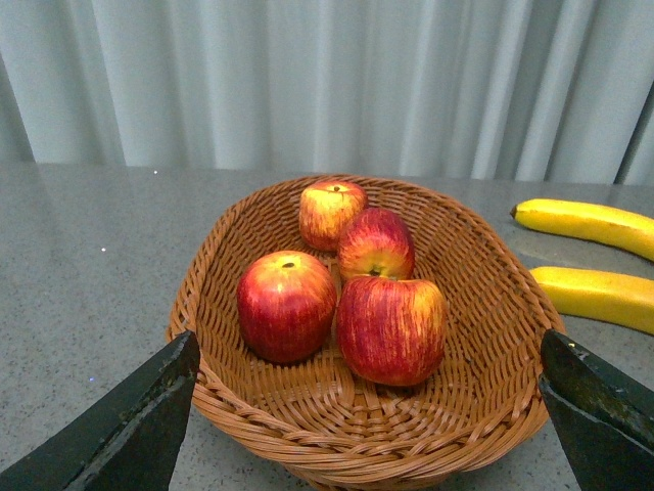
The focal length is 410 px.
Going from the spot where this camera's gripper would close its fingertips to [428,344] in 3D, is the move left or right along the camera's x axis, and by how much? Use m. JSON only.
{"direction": "right", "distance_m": 0.050}

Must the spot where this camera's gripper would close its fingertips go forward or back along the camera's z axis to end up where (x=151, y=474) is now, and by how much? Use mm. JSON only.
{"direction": "back", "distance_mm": 24}

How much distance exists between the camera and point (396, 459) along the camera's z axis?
0.157m

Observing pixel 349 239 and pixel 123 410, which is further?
pixel 349 239

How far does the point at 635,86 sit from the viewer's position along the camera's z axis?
1.915 ft

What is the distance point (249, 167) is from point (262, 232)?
31.7cm

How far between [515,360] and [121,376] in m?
0.260

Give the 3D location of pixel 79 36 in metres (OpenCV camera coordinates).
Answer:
(-0.374, -0.326, 0.611)

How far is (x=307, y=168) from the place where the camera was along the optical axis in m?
0.686

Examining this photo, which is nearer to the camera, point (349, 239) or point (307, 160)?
point (349, 239)

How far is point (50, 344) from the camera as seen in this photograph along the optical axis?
1.006 feet

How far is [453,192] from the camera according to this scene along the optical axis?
2.019ft

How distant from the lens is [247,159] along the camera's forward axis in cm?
67.8

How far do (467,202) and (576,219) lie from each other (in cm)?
14.6

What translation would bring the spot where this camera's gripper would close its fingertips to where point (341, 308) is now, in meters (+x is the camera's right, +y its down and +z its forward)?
(0.001, 0.014, 0.156)

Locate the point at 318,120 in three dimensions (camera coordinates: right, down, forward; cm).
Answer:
(-1.3, -20.3, 63.1)

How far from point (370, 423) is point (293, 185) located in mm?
264

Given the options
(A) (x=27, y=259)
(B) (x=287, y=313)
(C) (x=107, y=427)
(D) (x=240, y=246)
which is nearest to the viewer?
(C) (x=107, y=427)

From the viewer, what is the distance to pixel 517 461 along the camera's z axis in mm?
232

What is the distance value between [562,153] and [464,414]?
58.3 centimetres

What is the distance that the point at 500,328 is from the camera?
0.278 meters

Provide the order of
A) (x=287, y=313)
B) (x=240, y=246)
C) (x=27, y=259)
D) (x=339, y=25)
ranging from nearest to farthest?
(x=287, y=313)
(x=240, y=246)
(x=27, y=259)
(x=339, y=25)

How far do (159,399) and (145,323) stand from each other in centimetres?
27.7

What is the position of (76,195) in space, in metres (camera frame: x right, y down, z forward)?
(-0.347, -0.077, 0.560)

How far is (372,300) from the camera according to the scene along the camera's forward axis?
242 mm

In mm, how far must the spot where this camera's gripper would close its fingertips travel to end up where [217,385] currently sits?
114

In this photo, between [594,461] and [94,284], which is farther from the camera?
[94,284]
